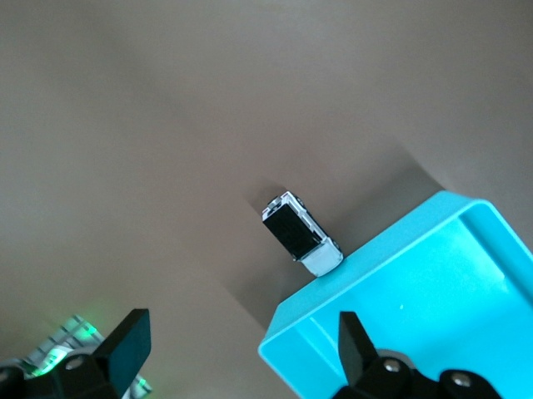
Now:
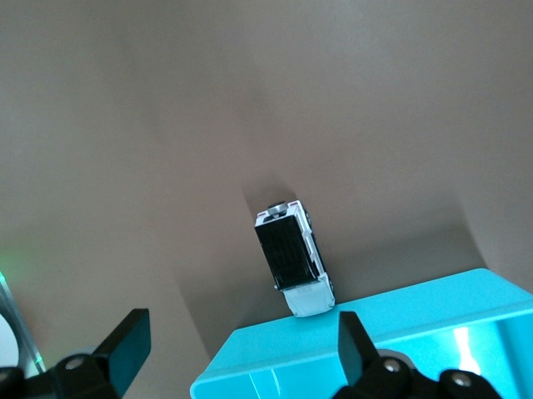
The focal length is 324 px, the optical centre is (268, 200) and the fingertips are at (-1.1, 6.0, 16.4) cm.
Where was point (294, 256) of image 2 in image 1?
[297, 232]
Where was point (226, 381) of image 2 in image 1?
[281, 337]
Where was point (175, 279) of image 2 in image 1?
[220, 283]
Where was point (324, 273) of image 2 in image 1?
[326, 237]
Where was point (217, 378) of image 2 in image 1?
[274, 336]
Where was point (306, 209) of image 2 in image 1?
[297, 195]
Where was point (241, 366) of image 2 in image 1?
[288, 323]
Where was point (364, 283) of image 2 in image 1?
[360, 234]
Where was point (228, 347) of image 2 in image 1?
[276, 316]
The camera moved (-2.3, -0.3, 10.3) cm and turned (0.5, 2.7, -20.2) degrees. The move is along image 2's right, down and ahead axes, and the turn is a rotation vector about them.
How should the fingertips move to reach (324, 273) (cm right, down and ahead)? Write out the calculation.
In image 1: (326, 237)
Lens distortion: small
Without the rotation = (326, 237) rotated by (-0.5, -2.7, 20.2) degrees = (294, 255)
Parallax in x = 294 − 324 = -30 px
Pixels from centre = 294 − 268 = 26 px
Depth = (focal length × move right − pixels from centre × move ahead) / parallax = (324 × (-2.3) − 26 × 10.3) / (-30) = (-745.2 − 267.8) / (-30) = -1013 / (-30) = 33.8 cm
Right of the camera = (x − centre x) × depth / focal length = (324 − 268) × 33.8 / 324 = 5.8 cm
Down from the camera = (y − centre y) × depth / focal length = (273 − 200) × 33.8 / 324 = 7.6 cm
From the fingertips = (right, down, depth) − fingertips = (5.8, 7.6, 33.8) − (-1.1, 6.0, 16.4) = (6.9, 1.6, 17.4) cm
Would closing now pinch that exact spot? no
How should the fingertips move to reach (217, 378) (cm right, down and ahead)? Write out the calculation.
In image 1: (274, 336)
Lens distortion: small
Without the rotation = (274, 336) rotated by (-0.5, -2.7, 20.2) degrees = (211, 331)
Parallax in y = 331 − 378 = -47 px
Pixels from centre = 331 − 200 = 131 px
Depth = (focal length × move down − pixels from centre × move ahead) / parallax = (324 × (-0.3) − 131 × 10.3) / (-47) = (-97.2 − 1349.3) / (-47) = -1446.5 / (-47) = 30.8 cm
Right of the camera ≈ -4.9 cm
Down from the camera ≈ 17.1 cm
From the fingertips = (right, down, depth) − fingertips = (-4.9, 17.1, 30.8) − (-1.1, 6.0, 16.4) = (-3.8, 11.1, 14.4) cm
Would closing now pinch that exact spot? no
